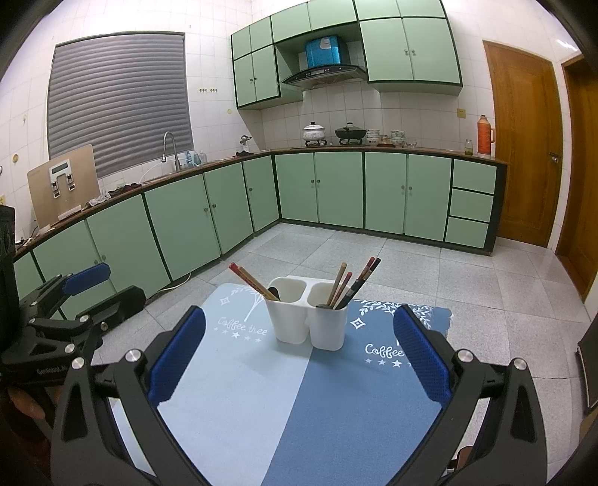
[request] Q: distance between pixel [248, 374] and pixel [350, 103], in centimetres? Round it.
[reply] 247 centimetres
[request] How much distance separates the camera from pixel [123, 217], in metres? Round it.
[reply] 1.12 metres
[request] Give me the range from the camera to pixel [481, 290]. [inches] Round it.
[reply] 45 inches
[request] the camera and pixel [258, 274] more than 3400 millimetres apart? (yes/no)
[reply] no
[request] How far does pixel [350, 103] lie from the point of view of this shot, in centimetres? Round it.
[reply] 203 centimetres
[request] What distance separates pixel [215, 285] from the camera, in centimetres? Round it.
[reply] 155 centimetres
